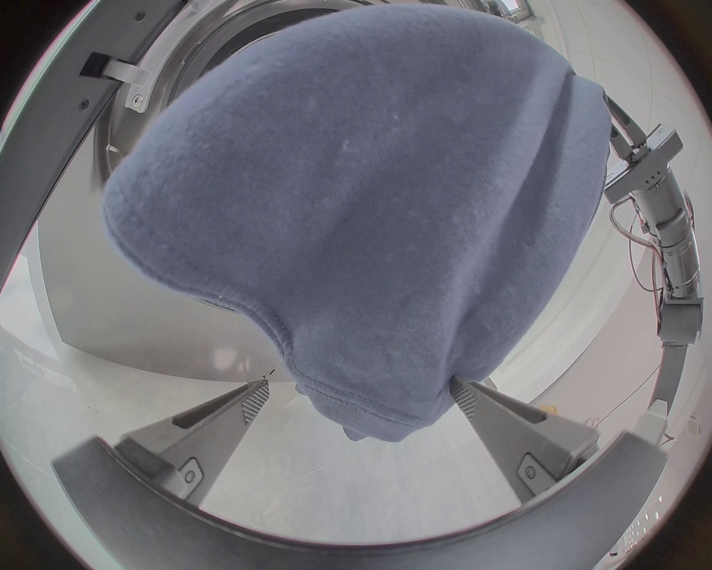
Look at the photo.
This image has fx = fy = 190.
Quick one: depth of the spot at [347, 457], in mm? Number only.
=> 378
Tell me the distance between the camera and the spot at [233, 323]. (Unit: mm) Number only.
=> 245
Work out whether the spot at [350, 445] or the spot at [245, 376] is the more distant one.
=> spot at [350, 445]
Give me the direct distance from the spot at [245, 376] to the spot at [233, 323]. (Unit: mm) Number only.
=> 177
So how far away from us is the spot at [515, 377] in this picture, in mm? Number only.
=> 1548
